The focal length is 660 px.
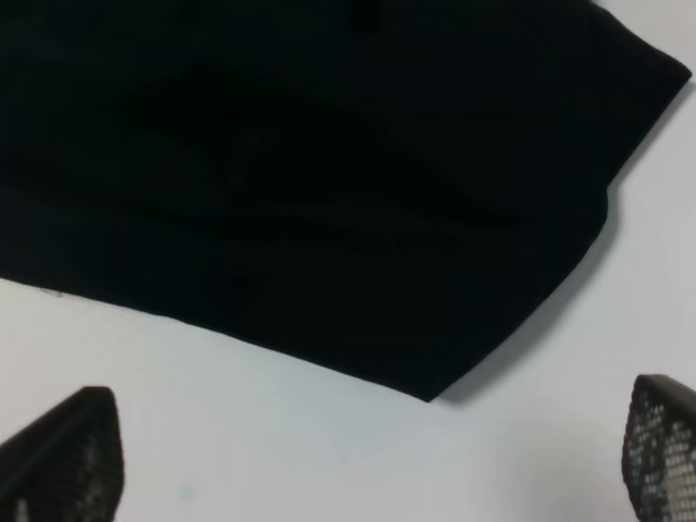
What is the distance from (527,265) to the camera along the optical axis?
29.8cm

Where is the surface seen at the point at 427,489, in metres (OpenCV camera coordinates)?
(0.036, 0.106, 0.309)

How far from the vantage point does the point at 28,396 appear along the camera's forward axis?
321 mm

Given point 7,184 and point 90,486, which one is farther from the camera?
point 7,184

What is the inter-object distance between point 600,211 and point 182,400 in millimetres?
213

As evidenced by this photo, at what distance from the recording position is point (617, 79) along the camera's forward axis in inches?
11.98

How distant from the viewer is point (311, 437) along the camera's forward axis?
31.2cm

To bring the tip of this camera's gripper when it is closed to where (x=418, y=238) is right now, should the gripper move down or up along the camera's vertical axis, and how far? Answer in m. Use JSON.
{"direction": "up", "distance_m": 0.041}

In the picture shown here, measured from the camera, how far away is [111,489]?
12.5cm

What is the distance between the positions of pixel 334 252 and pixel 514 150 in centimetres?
9.5

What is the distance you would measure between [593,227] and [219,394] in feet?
0.621

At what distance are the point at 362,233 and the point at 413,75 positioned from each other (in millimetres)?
76

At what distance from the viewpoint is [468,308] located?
296 mm

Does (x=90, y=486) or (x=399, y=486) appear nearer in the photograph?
(x=90, y=486)

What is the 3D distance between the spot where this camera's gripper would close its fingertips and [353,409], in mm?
195

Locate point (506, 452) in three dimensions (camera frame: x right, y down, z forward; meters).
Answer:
(0.072, 0.088, 0.306)

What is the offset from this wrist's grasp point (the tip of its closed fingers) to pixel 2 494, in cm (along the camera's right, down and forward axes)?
(-5.0, 0.2, -2.9)

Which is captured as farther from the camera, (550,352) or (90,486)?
(550,352)

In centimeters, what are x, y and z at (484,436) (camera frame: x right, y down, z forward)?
(6.2, 8.1, 30.7)

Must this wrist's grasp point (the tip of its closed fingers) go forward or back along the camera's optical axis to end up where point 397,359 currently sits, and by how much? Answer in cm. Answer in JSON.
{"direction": "forward", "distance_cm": 17.8}

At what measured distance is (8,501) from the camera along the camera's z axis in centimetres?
9.2

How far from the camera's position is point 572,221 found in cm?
30.0

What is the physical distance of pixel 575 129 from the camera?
30.5cm

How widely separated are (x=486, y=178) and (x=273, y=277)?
10.7cm

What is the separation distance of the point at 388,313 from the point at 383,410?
1.87 inches
